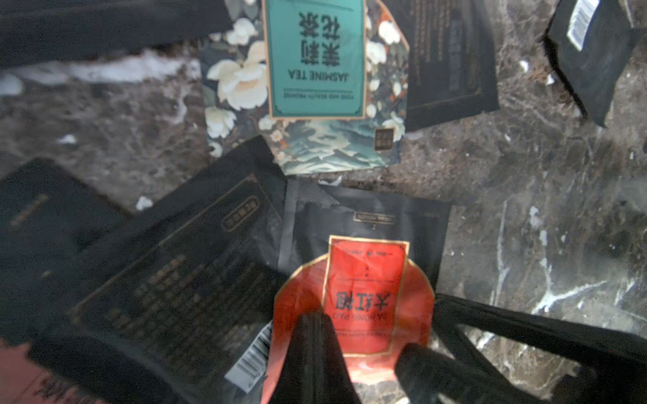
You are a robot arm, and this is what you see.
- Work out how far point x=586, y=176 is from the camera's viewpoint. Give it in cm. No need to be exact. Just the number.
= 17
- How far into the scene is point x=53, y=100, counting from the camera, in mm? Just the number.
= 61
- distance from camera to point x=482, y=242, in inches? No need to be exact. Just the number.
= 5
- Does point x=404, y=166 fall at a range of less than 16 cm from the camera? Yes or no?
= Yes.
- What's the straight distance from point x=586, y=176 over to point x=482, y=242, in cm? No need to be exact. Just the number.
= 12
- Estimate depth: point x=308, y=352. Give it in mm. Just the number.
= 73
